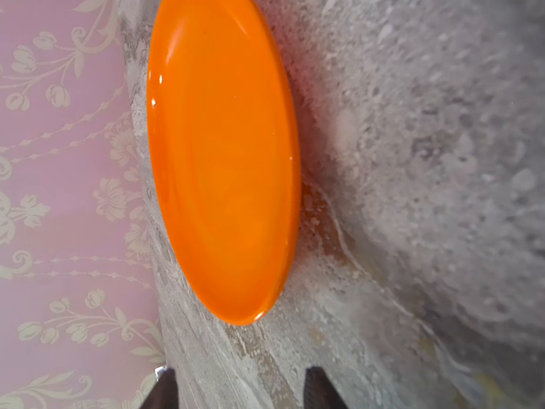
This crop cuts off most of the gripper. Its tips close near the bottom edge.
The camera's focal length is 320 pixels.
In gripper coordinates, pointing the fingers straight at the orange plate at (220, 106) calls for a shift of 0.3 inches to the left and 2.4 inches up.
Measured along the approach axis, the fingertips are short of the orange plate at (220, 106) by 3.2 inches.
